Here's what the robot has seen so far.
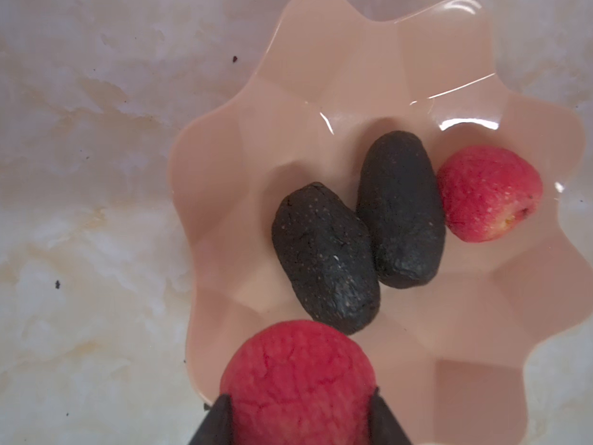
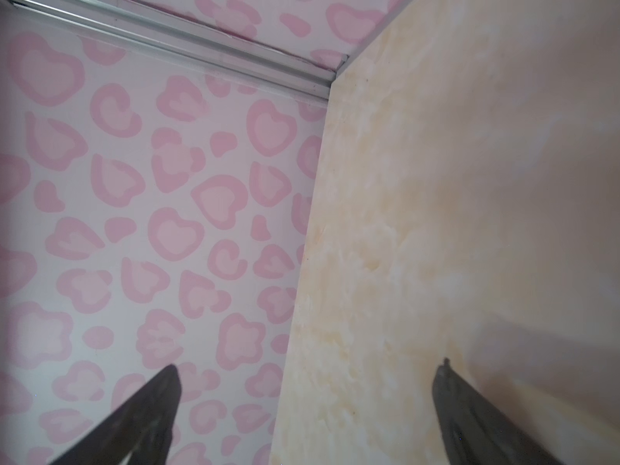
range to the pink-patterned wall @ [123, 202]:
34 centimetres
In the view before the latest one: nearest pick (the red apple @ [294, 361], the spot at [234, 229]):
the red apple @ [294, 361]
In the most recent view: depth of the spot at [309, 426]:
24 centimetres
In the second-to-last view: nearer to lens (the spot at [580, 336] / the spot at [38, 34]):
the spot at [38, 34]
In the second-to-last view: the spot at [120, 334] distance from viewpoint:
20 centimetres
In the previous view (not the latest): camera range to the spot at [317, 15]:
16 centimetres
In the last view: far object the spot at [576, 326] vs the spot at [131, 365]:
the spot at [131, 365]
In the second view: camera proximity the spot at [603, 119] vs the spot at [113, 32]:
the spot at [603, 119]
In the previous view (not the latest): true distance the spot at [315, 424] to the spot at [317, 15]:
17 centimetres
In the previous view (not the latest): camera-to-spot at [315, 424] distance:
8 centimetres
